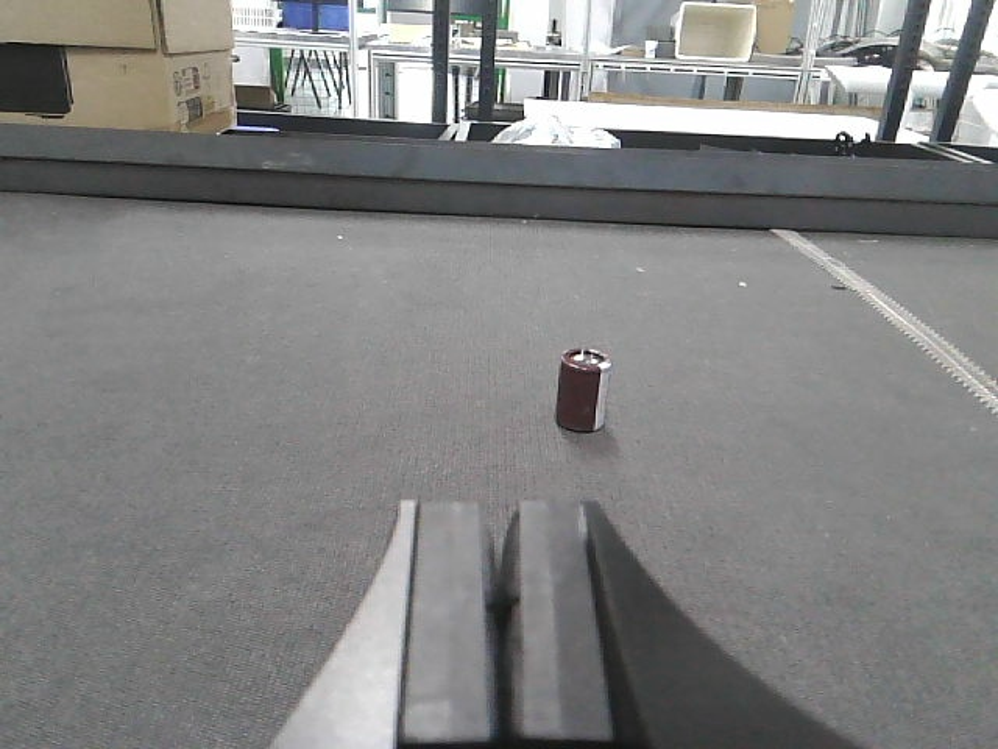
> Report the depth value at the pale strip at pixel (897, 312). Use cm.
67.0 centimetres
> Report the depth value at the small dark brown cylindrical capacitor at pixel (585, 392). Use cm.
44.6 centimetres
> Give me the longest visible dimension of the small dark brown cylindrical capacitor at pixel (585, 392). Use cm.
5.0 centimetres
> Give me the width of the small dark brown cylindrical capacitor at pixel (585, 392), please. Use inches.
1.1 inches
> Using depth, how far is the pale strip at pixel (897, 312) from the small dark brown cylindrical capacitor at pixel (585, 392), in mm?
371 millimetres
